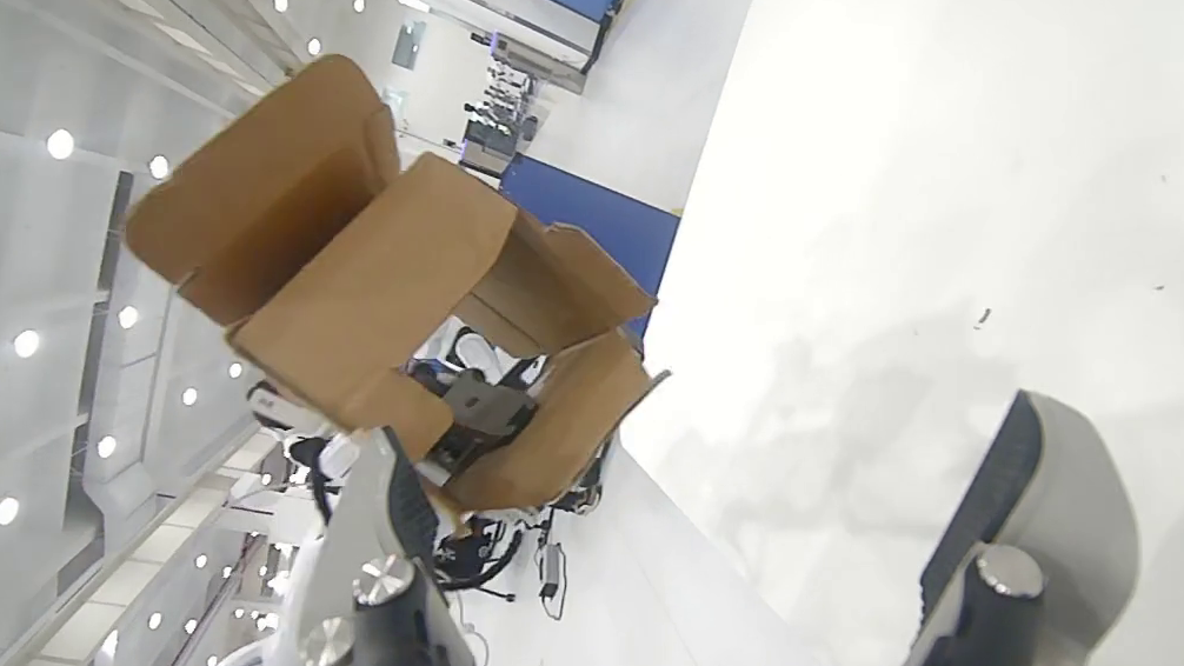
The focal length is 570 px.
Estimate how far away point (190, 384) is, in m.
5.61
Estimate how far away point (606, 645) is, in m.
2.29
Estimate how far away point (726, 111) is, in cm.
67.6
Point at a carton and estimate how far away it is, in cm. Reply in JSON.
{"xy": [326, 262], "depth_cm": 15.6}
